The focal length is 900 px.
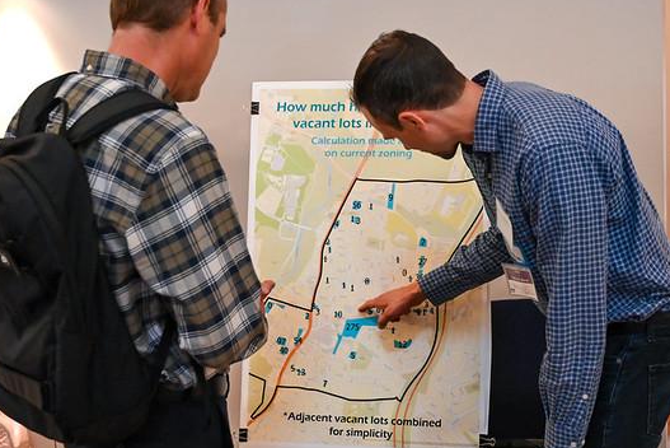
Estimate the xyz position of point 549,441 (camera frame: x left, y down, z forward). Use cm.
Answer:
(-36, 36, 150)

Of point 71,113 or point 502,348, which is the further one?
point 502,348

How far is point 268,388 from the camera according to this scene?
246 cm

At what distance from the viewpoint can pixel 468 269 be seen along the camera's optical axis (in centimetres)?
214

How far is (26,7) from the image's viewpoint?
337 centimetres

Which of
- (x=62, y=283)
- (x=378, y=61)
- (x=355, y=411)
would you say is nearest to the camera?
(x=62, y=283)

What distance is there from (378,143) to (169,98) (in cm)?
104

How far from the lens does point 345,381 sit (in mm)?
2401

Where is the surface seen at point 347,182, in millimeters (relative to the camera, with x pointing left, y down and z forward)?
(-36, -115, 2499)

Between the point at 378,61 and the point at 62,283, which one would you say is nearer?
the point at 62,283

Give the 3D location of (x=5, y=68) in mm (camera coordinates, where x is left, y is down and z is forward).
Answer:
(1222, -580, 3430)

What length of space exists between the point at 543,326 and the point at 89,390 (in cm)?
147

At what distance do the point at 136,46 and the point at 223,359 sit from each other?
536mm

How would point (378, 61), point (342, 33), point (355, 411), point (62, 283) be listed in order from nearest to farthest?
point (62, 283) < point (378, 61) < point (355, 411) < point (342, 33)

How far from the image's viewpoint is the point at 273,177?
256 cm

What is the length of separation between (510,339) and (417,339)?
31 centimetres

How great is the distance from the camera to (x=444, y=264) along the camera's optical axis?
2.35 metres

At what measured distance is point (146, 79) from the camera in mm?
1488

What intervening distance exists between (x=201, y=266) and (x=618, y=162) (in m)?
0.69

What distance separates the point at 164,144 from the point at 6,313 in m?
0.37

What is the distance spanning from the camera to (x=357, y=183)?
249 centimetres

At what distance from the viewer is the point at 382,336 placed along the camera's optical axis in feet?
7.86
